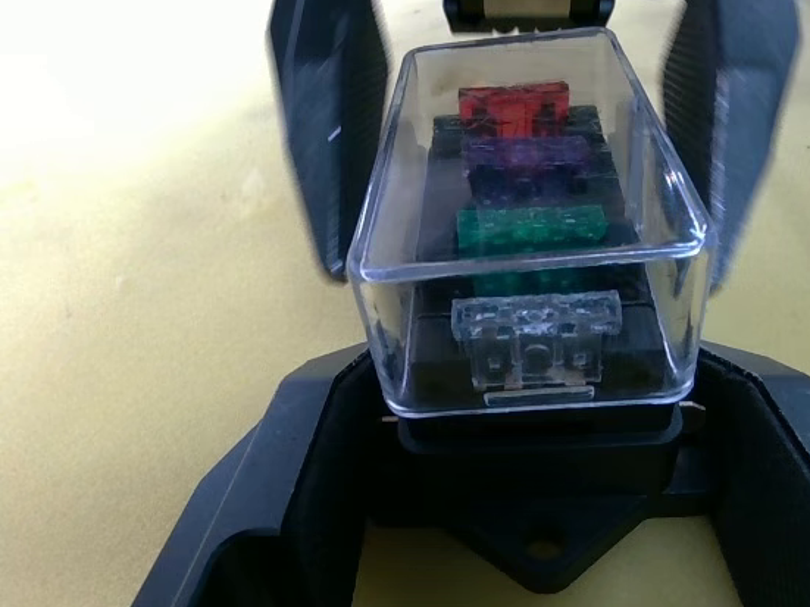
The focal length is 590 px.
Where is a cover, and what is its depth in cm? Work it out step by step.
Position in the image: (528, 227)
Edges: (357, 230), (705, 211)
Apparent span = sqrt((705 - 357)^2 + (230 - 211)^2) = 349 px
Actual span: about 4.1 cm
Depth = focal length * actual span / apparent span = 590 * 4.1 / 349 = 6.9 cm
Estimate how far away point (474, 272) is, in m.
0.065
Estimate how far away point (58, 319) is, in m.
0.135
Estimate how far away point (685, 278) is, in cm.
6.5
